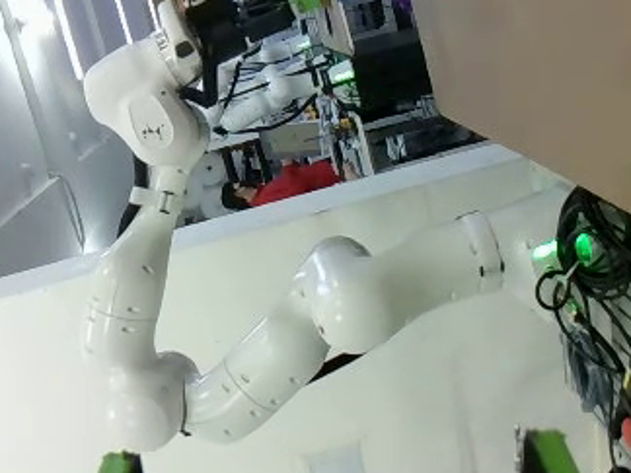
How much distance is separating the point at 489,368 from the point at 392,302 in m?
1.208

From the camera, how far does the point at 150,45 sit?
0.893 m

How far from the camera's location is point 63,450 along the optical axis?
1965mm

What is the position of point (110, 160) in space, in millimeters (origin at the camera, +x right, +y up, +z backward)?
(-1459, 541, -4827)

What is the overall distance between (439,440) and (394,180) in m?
0.800

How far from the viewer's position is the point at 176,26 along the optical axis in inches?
34.27

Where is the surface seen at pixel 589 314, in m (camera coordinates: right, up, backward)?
(0.374, -0.106, -0.906)

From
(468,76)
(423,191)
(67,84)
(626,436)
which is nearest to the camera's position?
(626,436)

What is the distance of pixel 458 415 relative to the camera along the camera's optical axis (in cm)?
200.6

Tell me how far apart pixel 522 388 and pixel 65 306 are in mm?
1344

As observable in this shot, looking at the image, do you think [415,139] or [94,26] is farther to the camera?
[94,26]

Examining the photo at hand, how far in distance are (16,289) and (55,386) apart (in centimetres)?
30.5

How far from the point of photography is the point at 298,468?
201.8cm

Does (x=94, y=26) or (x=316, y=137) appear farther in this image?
(x=94, y=26)

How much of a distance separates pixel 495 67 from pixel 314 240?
1.059 m

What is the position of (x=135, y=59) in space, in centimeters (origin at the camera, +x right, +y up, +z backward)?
(-23.9, 23.7, -89.4)

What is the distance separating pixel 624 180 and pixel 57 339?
1.689 m

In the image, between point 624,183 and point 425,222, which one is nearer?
point 624,183

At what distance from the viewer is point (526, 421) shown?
204.1 cm

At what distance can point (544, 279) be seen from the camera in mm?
899

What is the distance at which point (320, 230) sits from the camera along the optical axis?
1.774m

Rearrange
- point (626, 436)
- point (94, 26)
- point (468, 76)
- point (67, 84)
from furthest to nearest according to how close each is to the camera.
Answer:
1. point (94, 26)
2. point (67, 84)
3. point (468, 76)
4. point (626, 436)

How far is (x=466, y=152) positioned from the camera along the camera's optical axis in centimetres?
205.7
